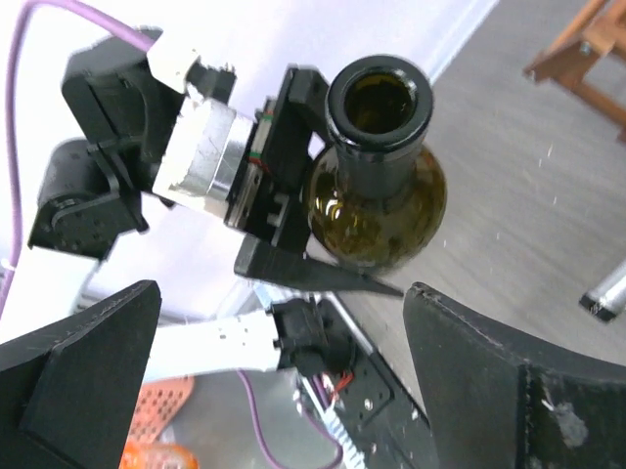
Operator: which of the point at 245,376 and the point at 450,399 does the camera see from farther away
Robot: point at 245,376
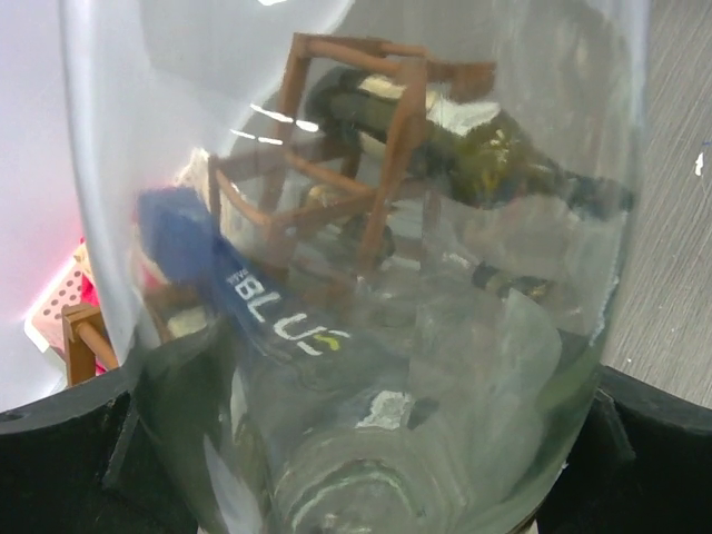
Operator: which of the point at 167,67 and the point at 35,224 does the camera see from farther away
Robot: point at 35,224
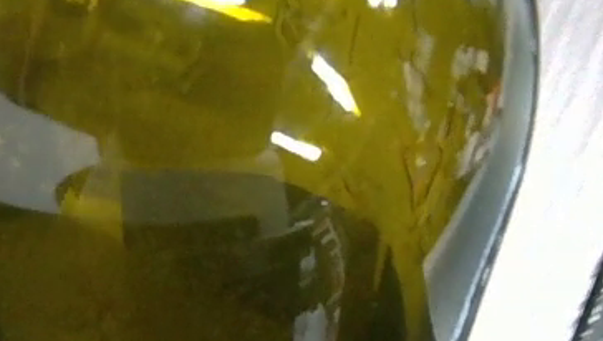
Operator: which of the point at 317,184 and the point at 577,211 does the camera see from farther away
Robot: point at 577,211
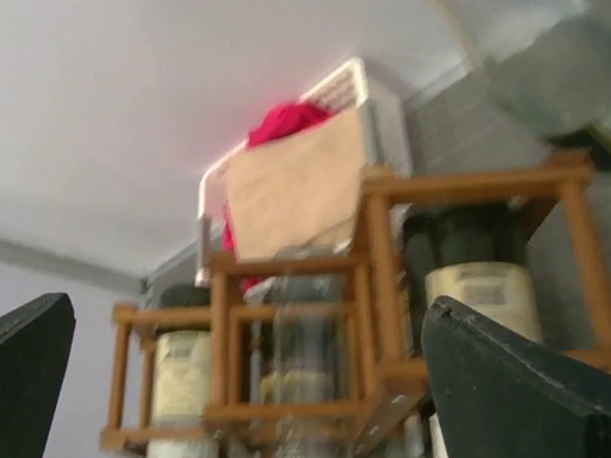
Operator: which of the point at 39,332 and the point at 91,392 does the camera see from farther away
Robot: point at 91,392
